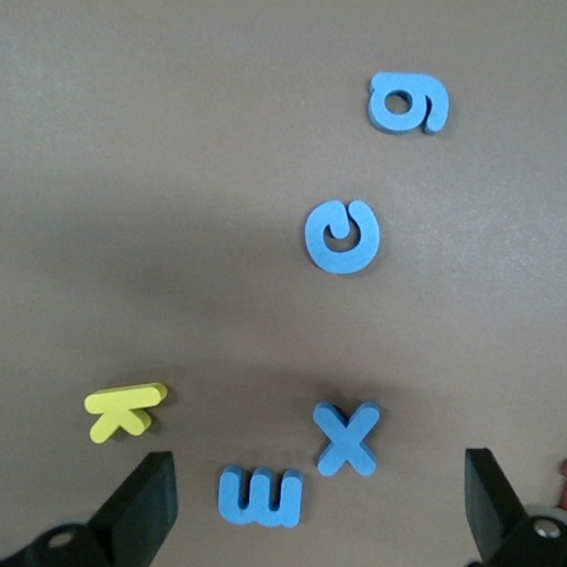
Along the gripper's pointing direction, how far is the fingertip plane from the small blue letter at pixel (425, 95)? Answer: around 2.2 inches
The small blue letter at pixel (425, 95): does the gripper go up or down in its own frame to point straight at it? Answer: up
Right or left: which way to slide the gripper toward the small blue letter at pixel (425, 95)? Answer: right
